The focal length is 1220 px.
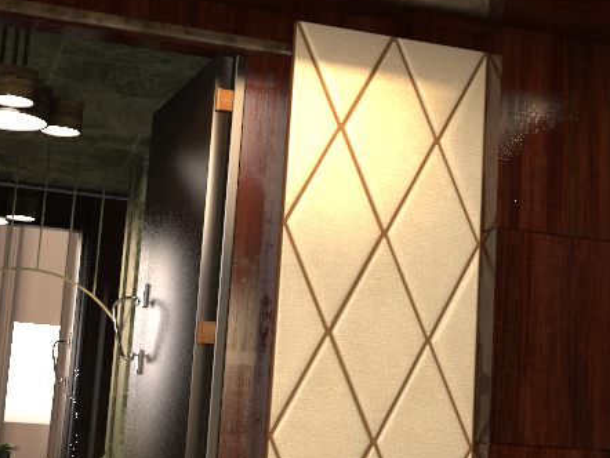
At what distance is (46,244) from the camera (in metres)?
5.11

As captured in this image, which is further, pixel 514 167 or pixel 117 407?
pixel 117 407

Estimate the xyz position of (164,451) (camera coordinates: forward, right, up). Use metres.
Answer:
(3.60, -0.41, -0.65)

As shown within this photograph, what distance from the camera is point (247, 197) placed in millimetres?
3518

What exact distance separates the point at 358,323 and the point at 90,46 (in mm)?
1605

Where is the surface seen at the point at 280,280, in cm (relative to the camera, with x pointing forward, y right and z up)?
(338, -7, -14)

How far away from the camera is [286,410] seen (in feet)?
10.9

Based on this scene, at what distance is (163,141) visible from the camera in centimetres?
410

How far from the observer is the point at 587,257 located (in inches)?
140

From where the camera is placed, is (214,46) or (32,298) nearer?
(214,46)

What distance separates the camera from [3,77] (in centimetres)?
384

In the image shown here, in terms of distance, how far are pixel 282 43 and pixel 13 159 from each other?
1922mm

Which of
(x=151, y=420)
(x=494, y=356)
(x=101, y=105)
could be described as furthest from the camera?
(x=101, y=105)

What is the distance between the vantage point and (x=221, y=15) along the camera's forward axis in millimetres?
3581

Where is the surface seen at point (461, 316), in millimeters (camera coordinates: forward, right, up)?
(3509, 451, -252)

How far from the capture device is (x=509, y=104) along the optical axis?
140 inches

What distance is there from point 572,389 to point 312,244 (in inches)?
33.5

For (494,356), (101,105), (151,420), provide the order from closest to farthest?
1. (494,356)
2. (151,420)
3. (101,105)

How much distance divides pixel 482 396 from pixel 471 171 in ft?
2.16

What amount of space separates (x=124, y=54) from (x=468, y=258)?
1605mm

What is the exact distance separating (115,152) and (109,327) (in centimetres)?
73

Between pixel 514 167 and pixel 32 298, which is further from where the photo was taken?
pixel 32 298

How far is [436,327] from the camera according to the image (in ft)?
11.5
